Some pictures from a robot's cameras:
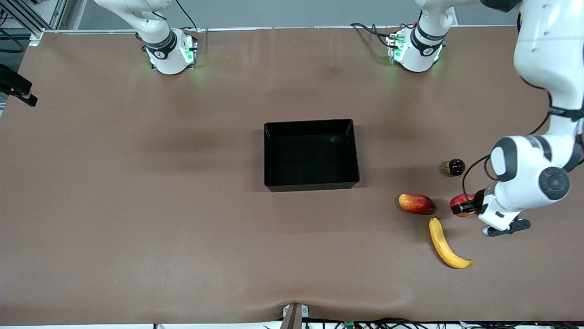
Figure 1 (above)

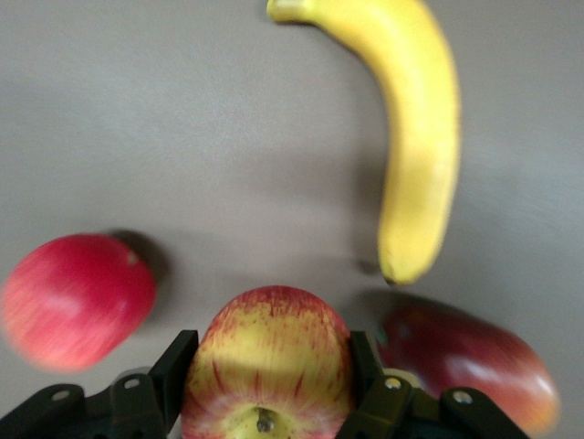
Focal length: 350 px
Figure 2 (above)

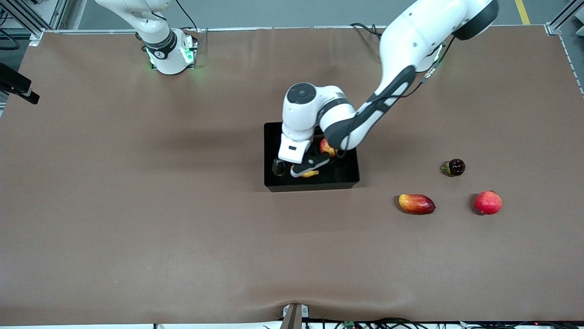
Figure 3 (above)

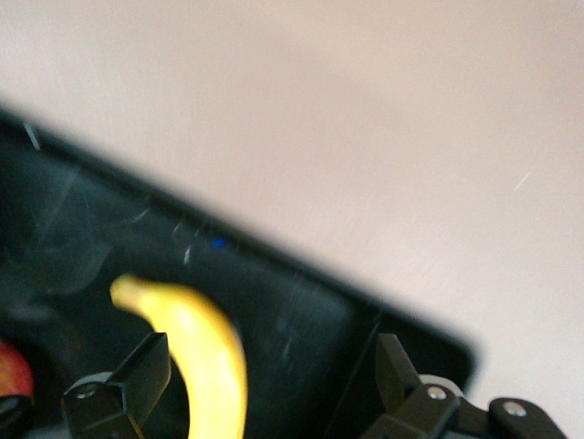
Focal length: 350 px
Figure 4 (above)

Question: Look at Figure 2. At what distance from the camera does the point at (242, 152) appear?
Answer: 23.0 cm

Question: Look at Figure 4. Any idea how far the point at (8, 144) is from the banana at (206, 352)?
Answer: 18.8 cm

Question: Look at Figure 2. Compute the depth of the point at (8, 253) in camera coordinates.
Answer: 24.4 cm

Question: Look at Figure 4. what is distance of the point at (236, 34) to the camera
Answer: 25.9 cm

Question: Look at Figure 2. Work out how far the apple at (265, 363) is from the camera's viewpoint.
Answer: 12.5 cm

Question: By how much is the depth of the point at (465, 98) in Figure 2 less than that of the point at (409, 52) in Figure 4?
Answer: 6.0 cm

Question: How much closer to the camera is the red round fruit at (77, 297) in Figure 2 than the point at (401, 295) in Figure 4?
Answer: 9.0 cm

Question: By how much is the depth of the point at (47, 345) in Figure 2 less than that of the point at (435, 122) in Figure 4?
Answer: 9.6 cm

